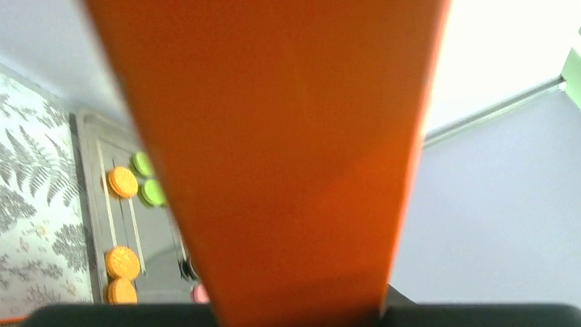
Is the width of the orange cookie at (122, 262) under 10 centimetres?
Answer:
Yes.
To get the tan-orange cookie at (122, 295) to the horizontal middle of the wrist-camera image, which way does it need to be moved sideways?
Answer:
Right.
